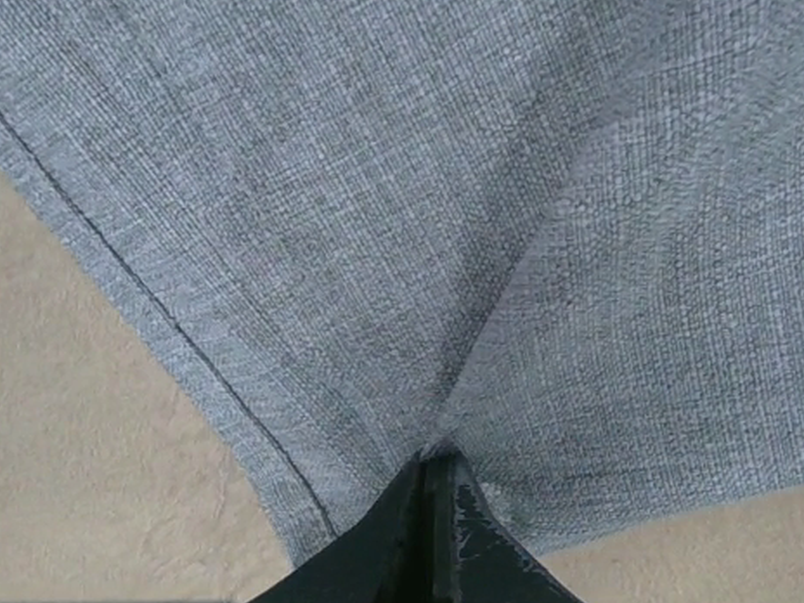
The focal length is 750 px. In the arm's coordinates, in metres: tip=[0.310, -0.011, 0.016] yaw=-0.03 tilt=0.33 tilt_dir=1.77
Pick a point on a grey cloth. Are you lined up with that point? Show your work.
Grey cloth: pixel (678, 212)
Where the gripper would land: (441, 455)
Error right in the picture ≈ 0.039 m
Error up in the picture ≈ 0.054 m
Picture right, in the arm's axes = (cos(yaw), sin(yaw)) = (cos(-0.03), sin(-0.03)) = (1.000, -0.030)
Picture up, in the arm's axes = (-sin(yaw), cos(yaw)) = (0.030, 1.000)
Move = error right × picture right + error up × picture up = 0.039 × (1.000, -0.030) + 0.054 × (0.030, 1.000) = (0.041, 0.053) m
Target = tip + move = (0.310, -0.011) + (0.041, 0.053) = (0.351, 0.042) m
Length of the move = √(0.041² + 0.053²) = 0.067 m
Lined up (within 0.02 m)? 0.067 ≥ 0.02, so no
